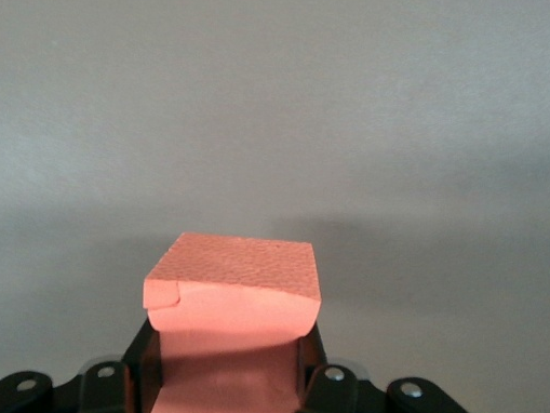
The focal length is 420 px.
Question: Range to the spot at <379, 405> in mm? Leave out the unit.
Answer: 112

Question: Which is the far one, the spot at <161, 24> or the spot at <324, 412>?
Answer: spot at <161, 24>

Question: Tell me the distance from the viewpoint to the orange block at <232, 284>. In mm, please. Leave out the unit. Answer "unknown" if you can't see it.
Answer: 141

